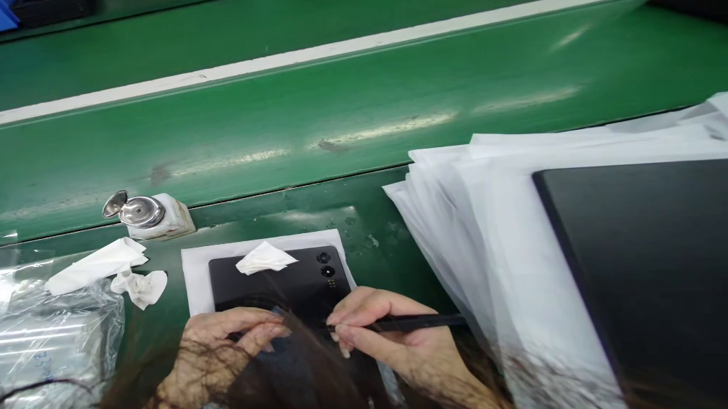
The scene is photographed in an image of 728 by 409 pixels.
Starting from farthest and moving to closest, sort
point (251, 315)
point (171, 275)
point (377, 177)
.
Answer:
point (377, 177) → point (171, 275) → point (251, 315)

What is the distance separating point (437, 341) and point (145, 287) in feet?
0.92

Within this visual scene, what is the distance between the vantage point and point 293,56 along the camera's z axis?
39.8cm

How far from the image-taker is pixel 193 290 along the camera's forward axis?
0.22 meters

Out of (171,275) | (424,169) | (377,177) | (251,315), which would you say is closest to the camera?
(251,315)

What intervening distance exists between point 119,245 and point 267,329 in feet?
0.71

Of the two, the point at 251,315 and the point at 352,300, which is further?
the point at 352,300

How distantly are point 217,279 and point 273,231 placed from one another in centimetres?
10.3

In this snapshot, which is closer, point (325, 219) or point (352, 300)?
point (352, 300)

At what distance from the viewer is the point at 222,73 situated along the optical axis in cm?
33.6

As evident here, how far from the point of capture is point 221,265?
0.781ft

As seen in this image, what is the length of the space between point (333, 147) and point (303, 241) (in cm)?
19.0

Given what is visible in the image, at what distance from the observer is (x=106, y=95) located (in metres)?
0.23

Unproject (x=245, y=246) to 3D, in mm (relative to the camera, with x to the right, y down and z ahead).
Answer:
(-128, 71, 257)

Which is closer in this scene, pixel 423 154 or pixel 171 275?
pixel 171 275

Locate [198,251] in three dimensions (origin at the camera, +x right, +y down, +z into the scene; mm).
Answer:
(-181, 81, 231)

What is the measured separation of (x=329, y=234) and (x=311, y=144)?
177 millimetres

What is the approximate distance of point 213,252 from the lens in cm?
23.7

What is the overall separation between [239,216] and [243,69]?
36.0 cm

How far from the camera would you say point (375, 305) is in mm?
223

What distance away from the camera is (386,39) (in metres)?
0.48

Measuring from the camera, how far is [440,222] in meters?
0.32

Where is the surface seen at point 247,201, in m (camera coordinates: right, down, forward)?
(-0.138, -0.002, 0.281)
